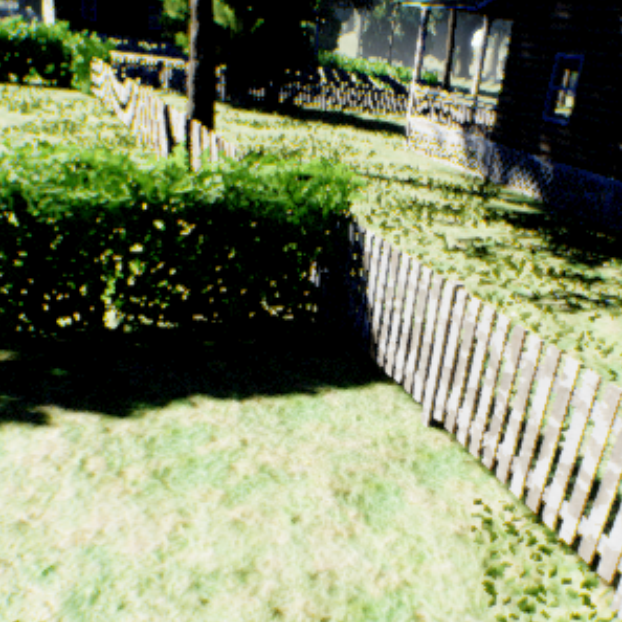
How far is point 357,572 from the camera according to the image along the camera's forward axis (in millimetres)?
4224

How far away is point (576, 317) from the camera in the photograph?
9455 mm

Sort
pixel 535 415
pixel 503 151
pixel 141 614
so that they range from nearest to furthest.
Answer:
1. pixel 141 614
2. pixel 535 415
3. pixel 503 151

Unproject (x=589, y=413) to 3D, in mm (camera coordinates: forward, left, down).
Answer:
(4198, -1845, 680)

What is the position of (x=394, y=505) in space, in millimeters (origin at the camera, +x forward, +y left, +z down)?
(4933, -651, 1498)

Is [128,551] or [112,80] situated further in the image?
[112,80]

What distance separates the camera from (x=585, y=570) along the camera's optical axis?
4.36 meters

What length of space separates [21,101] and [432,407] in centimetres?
2198

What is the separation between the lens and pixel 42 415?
5788 mm

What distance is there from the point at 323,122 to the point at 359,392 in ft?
78.4

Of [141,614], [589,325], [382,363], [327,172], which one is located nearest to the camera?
[141,614]

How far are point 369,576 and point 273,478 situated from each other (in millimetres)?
1254

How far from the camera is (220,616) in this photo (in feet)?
12.5

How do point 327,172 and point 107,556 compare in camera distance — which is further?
point 327,172

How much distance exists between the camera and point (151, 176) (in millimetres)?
6462

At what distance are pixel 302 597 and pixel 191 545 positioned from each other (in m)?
0.86

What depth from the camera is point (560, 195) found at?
19260 mm

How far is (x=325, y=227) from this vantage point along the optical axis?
7.20 m

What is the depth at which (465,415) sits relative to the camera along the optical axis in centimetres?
549

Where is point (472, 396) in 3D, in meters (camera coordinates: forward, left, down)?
(5.40, -1.35, 0.72)

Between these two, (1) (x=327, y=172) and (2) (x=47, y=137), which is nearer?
(1) (x=327, y=172)

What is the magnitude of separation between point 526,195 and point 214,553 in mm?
16451

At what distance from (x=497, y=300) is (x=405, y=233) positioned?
11.0 feet
